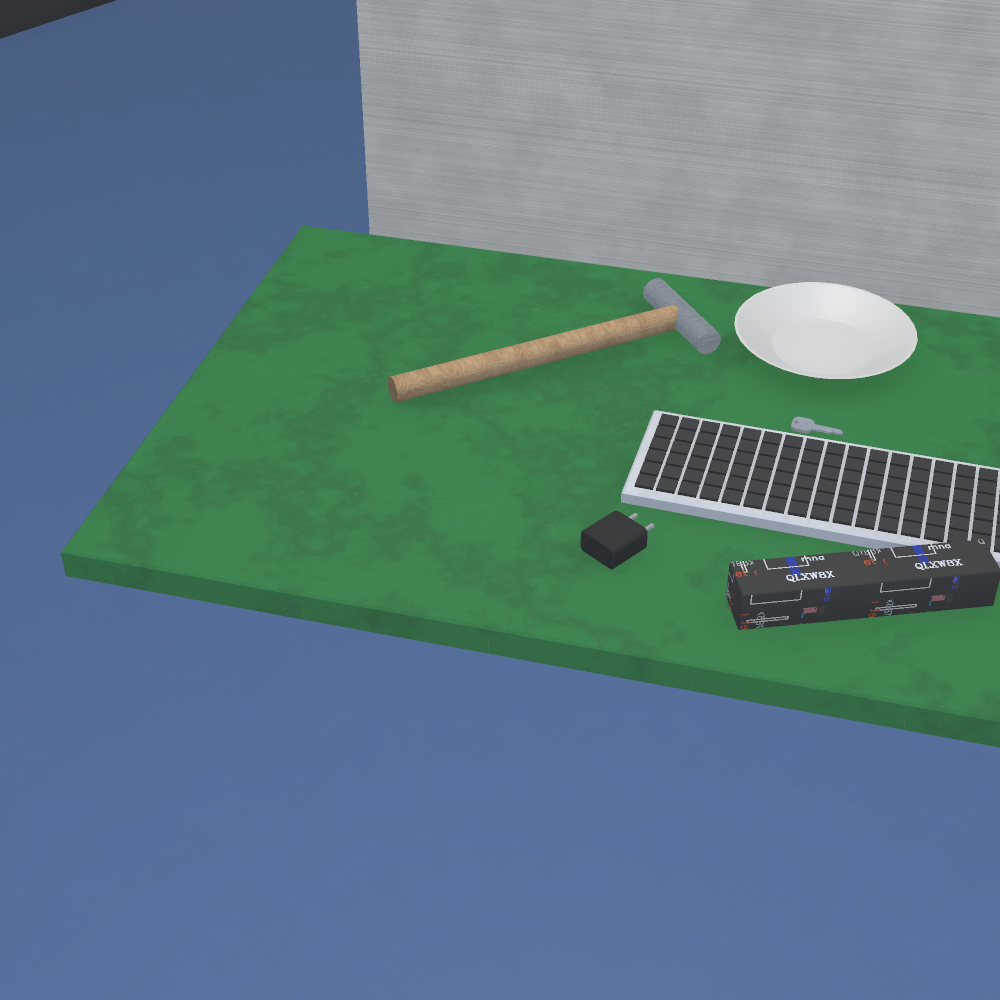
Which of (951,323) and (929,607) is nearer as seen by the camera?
(929,607)

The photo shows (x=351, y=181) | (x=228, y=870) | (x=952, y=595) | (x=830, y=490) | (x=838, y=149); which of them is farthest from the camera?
(x=351, y=181)

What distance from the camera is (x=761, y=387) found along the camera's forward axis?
1.560m

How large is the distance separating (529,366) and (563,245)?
19.33 inches

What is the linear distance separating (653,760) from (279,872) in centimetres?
50.9

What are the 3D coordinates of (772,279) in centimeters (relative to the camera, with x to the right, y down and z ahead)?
(33.1, -26.8, 197.9)

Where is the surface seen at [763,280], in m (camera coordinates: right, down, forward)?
(0.321, -0.267, 1.983)

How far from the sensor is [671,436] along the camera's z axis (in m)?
1.468

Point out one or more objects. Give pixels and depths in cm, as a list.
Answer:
- box [861, 584]: 127.9 cm
- plate [825, 330]: 163.2 cm

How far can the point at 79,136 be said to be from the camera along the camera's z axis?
3.610 m

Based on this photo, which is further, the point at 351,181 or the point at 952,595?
the point at 351,181

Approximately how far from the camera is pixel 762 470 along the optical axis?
1429 mm

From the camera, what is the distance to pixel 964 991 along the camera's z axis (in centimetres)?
187.1

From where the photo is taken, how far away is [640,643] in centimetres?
128.0

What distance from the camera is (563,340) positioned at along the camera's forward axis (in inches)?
62.25

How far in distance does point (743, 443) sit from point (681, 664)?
276mm

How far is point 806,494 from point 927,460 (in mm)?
124

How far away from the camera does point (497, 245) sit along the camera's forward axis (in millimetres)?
2051
